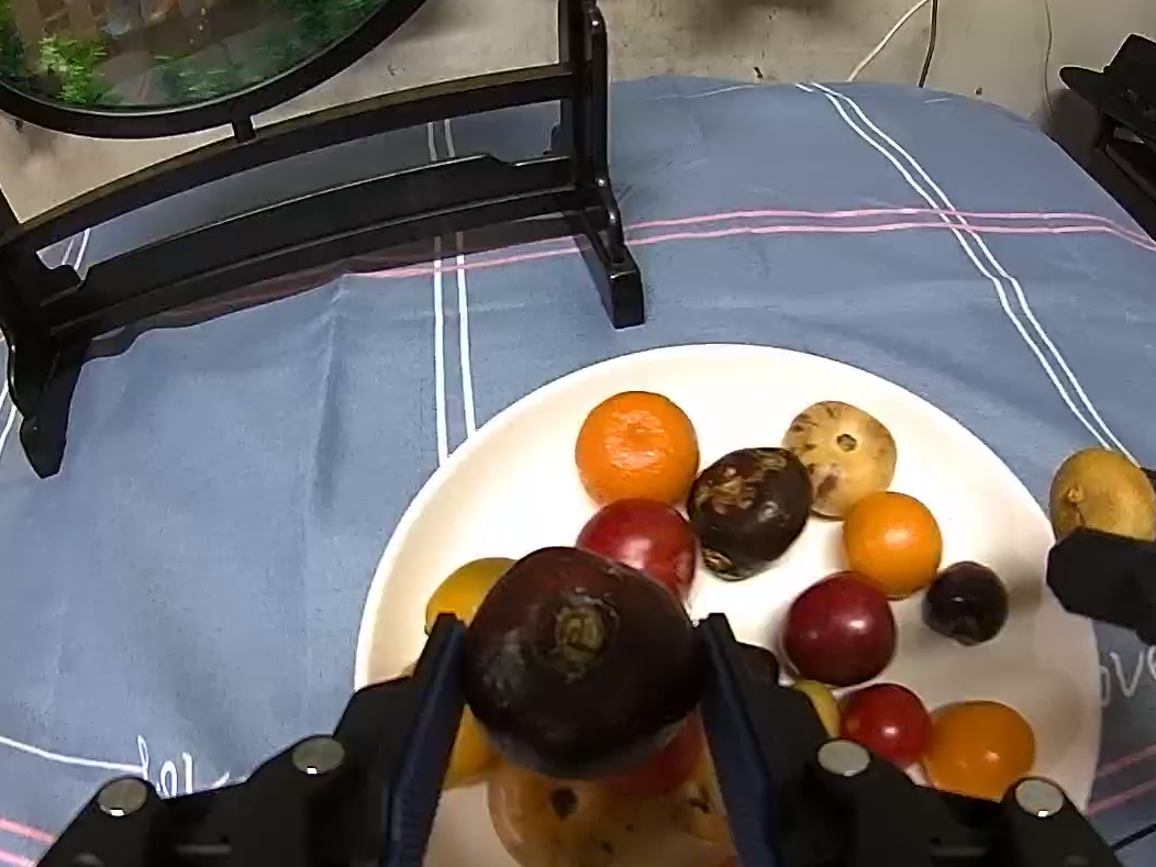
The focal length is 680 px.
Looking at this photo, what's the depth of the dark purple fruit seen at (580,654), in cm?
=> Close to 10.5 cm.
check: width of the dark purple fruit seen at (580,654) < 2 cm?
=> no
Estimate how far from the lens the black stand seen at (49,312) is. Give it in cm.
=> Its depth is about 30.4 cm.
